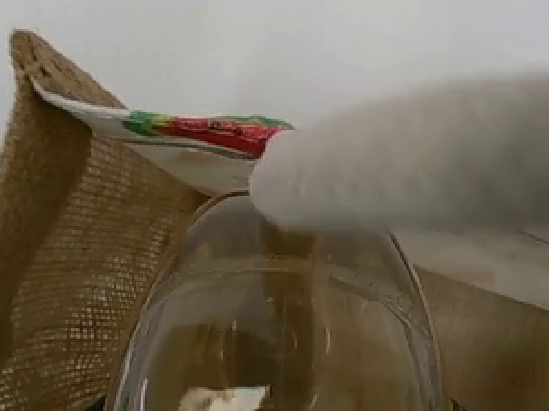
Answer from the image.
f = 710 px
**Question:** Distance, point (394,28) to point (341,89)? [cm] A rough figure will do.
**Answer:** 4

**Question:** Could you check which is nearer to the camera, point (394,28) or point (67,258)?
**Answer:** point (67,258)

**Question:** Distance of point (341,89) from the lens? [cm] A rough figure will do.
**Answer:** 30

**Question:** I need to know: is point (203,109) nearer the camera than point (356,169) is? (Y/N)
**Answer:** N

